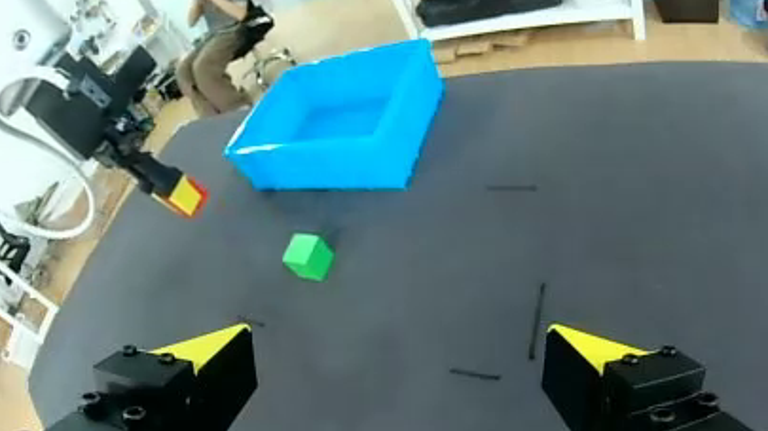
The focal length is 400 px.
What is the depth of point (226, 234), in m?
0.462
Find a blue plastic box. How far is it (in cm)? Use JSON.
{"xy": [340, 122], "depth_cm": 51.7}
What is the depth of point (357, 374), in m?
0.282
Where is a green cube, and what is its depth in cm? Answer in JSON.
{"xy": [310, 259], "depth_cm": 34.5}
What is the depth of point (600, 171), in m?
0.317
